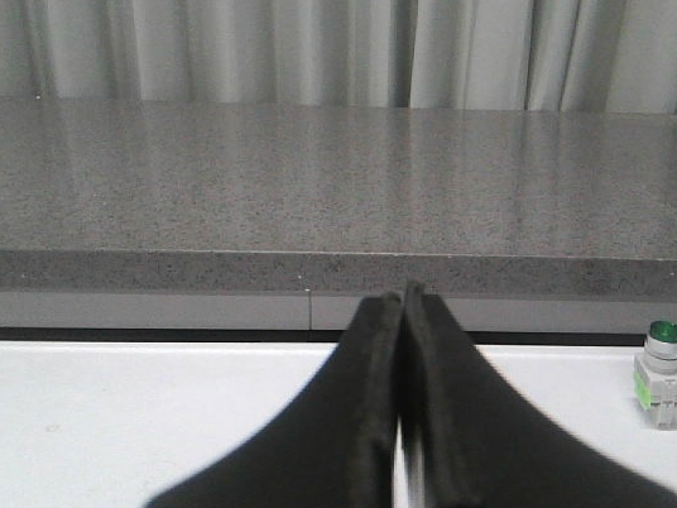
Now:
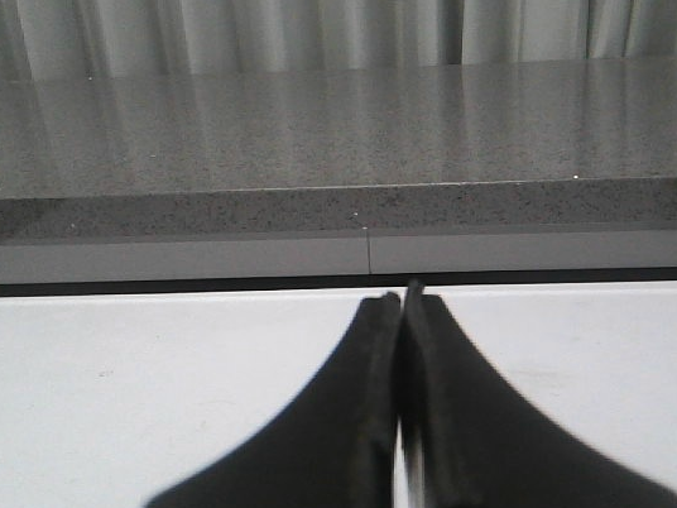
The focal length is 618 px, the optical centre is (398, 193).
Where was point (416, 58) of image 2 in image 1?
[366, 98]
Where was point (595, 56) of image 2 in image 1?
[533, 107]
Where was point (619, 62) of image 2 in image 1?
[554, 118]
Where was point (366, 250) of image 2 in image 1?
[307, 308]
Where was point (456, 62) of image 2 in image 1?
[404, 105]
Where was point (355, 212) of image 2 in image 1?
[299, 276]
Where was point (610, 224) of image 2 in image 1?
[529, 295]
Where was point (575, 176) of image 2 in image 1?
[500, 251]
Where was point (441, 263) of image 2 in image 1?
hidden
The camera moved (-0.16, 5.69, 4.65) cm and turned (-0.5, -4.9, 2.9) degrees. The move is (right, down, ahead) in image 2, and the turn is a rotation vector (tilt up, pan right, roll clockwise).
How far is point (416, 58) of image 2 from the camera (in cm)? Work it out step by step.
Same point in image 1: (366, 98)
Lens distortion: small
With the camera's turn undone = (366, 98) rotated by (0.5, 4.9, -2.9) degrees = (414, 93)
Shift in y = 93 - 58 = 35 px
Pixels from centre = 93 - 193 = -100 px
Depth = (focal length * move down - pixels from centre * move ahead) / shift = (618 * 5.69 - (-100) * 4.65) / 35 = (3516.42 - (-465)) / 35 = 3981.42 / 35 = 113.8 cm
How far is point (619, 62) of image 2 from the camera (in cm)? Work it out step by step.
Same point in image 1: (554, 118)
Lens distortion: small
With the camera's turn undone = (554, 118) rotated by (0.5, 4.9, -2.9) degrees = (608, 101)
Shift in y = 101 - 62 = 39 px
Pixels from centre = 101 - 193 = -92 px
Depth = (focal length * move down - pixels from centre * move ahead) / shift = (618 * 5.69 - (-92) * 4.65) / 39 = (3516.42 - (-427.8)) / 39 = 3944.22 / 39 = 101.1 cm
